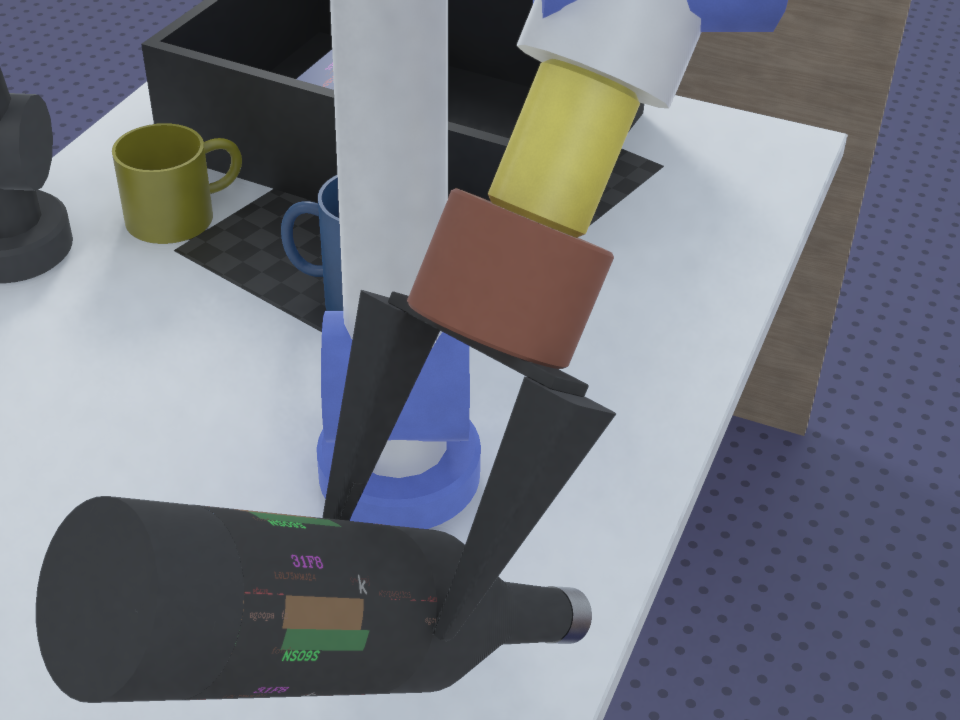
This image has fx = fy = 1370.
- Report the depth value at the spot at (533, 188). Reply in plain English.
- Looking through the camera, the spot at (533, 188) is about 0.58 metres away.
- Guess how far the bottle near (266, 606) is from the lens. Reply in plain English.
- Seen from the camera, the bottle near (266, 606) lies at a depth of 0.52 metres.
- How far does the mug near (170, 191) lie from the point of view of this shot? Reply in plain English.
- The mug near (170, 191) appears at a camera distance of 1.21 metres.
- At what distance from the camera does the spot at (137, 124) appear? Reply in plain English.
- The spot at (137, 124) has a depth from the camera of 1.40 metres.
